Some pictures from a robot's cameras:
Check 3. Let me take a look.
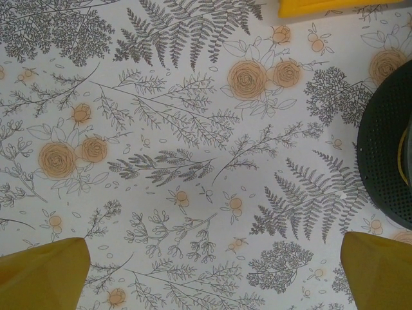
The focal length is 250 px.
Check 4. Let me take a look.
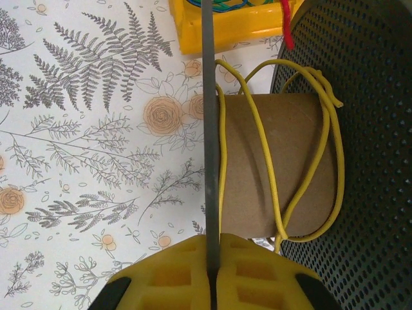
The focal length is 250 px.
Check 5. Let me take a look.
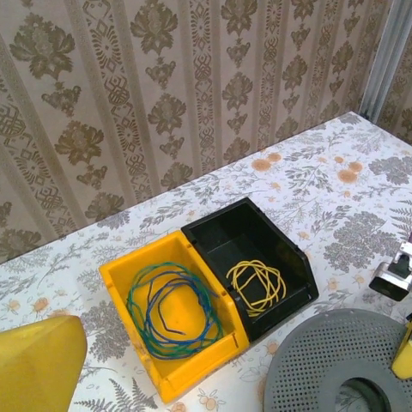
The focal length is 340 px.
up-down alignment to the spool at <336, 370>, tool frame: 24.6 centimetres down
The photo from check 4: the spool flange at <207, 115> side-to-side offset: 0.2 centimetres left
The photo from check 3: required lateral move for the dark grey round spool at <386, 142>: right
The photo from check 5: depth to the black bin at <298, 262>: 46.9 centimetres
